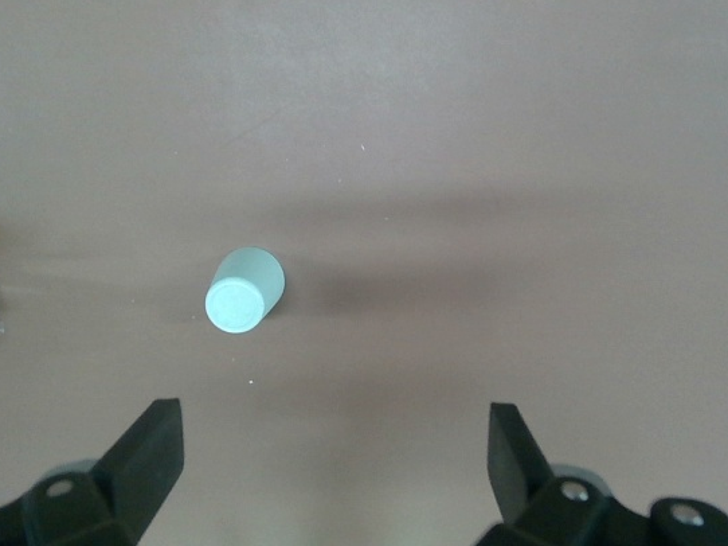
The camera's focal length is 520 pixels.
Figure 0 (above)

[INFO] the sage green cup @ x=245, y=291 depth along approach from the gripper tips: 0.319 m
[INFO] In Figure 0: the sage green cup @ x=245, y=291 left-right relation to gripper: left
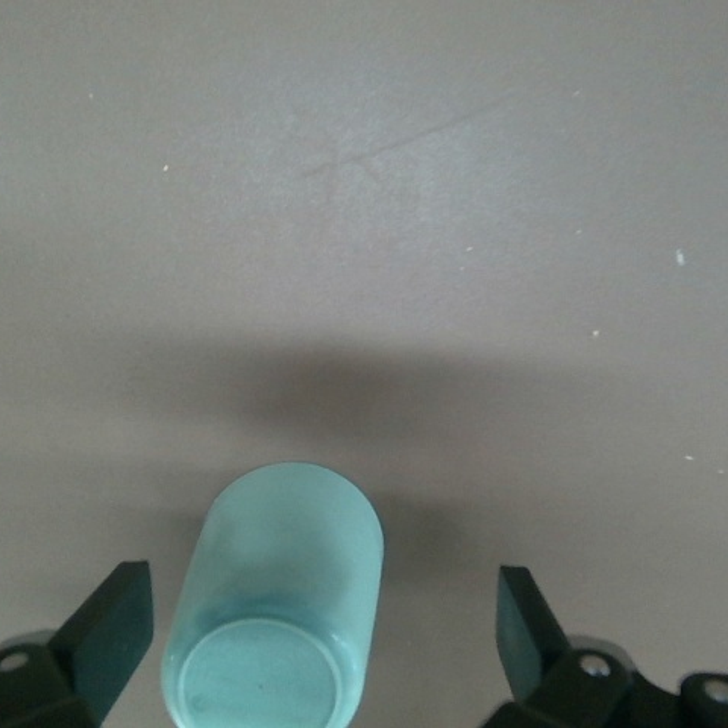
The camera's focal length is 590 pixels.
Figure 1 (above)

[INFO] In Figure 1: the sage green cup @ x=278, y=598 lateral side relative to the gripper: left
